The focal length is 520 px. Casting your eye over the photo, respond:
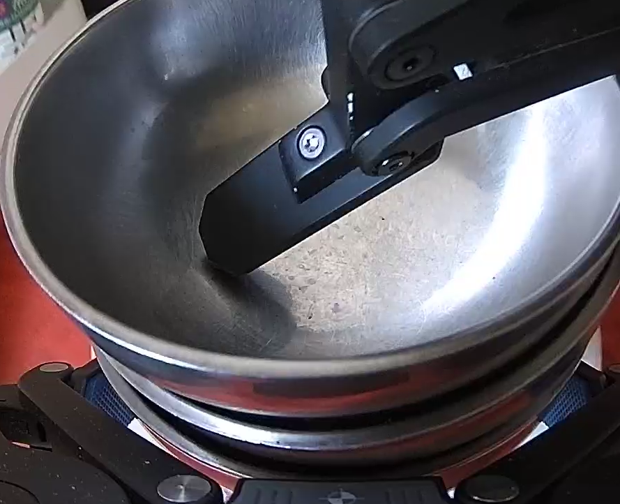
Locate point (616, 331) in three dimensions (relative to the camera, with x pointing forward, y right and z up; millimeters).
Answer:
(193, 129, -36)

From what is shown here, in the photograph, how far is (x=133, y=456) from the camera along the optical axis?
71 millimetres

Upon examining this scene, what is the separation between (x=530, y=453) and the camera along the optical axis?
0.221ft

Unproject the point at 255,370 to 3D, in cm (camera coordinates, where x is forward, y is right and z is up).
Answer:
(6.4, -0.7, -1.5)

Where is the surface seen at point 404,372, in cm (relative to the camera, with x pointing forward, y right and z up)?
(6.4, 1.2, -1.5)

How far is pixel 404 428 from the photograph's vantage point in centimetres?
7.6

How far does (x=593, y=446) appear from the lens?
67 millimetres

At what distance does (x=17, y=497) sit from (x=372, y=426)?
53 millimetres

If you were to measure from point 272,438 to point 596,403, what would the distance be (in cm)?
5.5

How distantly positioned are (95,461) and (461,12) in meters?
0.078

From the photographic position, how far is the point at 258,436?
7.9cm

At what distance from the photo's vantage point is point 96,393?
0.314 feet

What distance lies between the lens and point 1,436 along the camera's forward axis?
6.9cm

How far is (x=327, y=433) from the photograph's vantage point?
0.254 ft

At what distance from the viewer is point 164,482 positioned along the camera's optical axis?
6.5 cm

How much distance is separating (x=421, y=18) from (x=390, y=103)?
0.027 m
